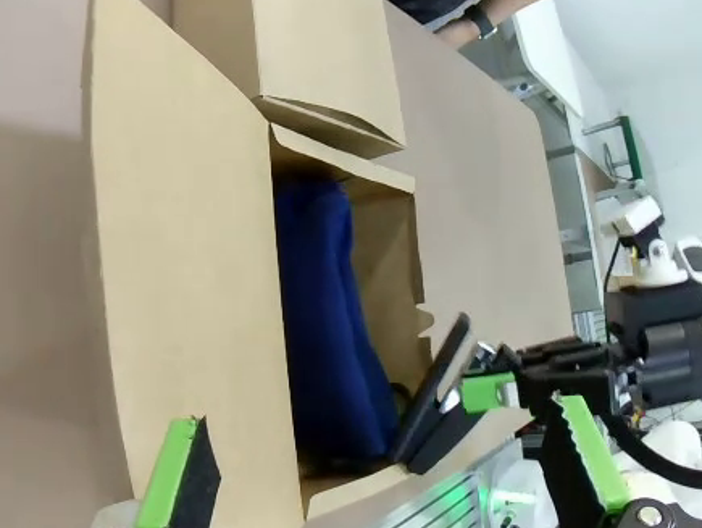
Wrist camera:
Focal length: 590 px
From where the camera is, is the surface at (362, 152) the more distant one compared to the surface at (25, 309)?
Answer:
yes
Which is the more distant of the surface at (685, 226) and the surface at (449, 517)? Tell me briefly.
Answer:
Looks like the surface at (685, 226).
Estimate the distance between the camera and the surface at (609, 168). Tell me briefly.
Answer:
Estimated at 2304 mm.
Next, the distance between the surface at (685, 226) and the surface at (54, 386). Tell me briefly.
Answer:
Somewhere around 3335 mm.
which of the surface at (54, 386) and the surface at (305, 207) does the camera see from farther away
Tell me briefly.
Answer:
The more distant is the surface at (305, 207).
